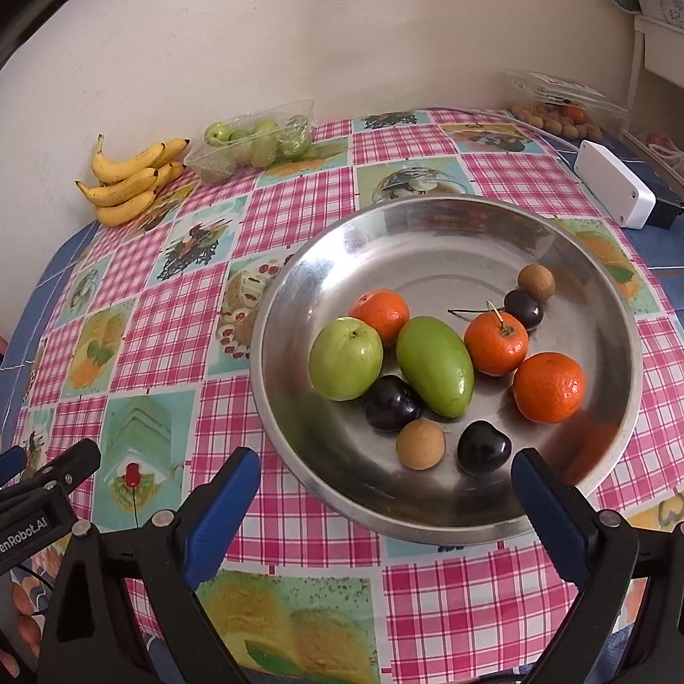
Q: Suppose a sheet of paper hides the photo's left half. Would most of the steel bowl at column 459, row 250 be hidden?
A: No
Q: Which side of the green apple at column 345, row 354, right or left, should a spoon go if it must sit between the green apple and the dark cherry at column 483, row 452 in the picture?
A: Right
Q: Coming at the green apple from the same side as the dark cherry at column 483, row 452: is that the left or right in the camera image?
A: Right
